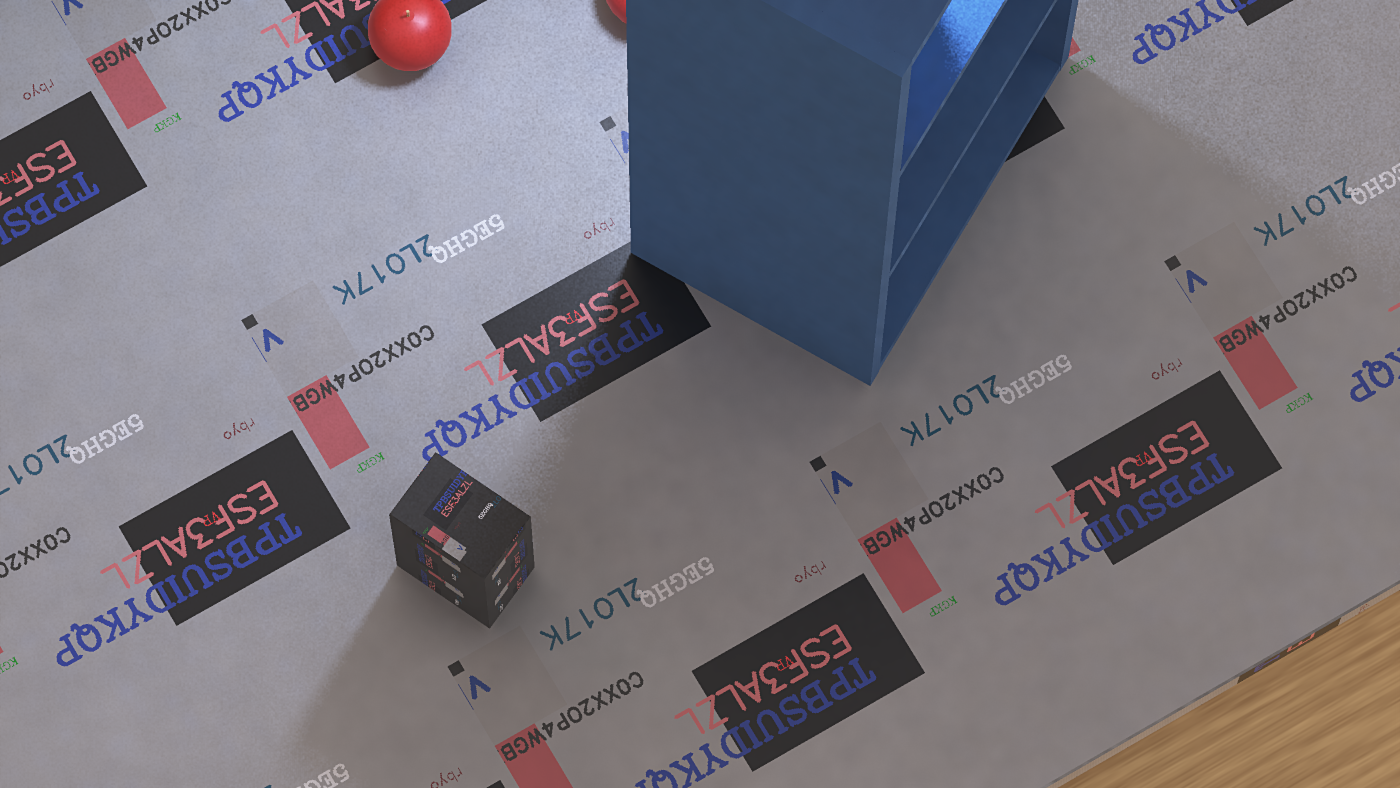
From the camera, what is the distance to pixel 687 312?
16.842 ft

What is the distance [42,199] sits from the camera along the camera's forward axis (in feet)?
16.925

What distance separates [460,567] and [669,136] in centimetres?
38.2

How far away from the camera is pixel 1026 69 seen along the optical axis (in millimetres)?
5180

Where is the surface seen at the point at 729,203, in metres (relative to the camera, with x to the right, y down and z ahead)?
(0.023, -0.146, 4.888)

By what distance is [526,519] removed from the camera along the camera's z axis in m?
4.928

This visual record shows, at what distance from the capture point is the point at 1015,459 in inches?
200.75

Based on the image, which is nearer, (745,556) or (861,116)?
(861,116)

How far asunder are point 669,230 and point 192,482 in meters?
0.432

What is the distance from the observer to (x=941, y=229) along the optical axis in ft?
16.863

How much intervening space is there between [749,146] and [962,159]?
45.5cm

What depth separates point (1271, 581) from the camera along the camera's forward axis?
5.071 m

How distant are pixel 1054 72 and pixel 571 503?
530mm

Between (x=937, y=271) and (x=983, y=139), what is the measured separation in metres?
0.116

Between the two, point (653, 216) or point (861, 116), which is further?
point (653, 216)

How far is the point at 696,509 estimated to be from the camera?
5.086 metres

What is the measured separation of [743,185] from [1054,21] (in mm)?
393

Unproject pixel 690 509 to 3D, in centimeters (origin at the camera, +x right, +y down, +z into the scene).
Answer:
(-0.8, 9.2, 508.6)

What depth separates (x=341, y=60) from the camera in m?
5.195

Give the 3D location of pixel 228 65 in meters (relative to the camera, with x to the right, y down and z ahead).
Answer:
(-0.383, -0.267, 5.193)
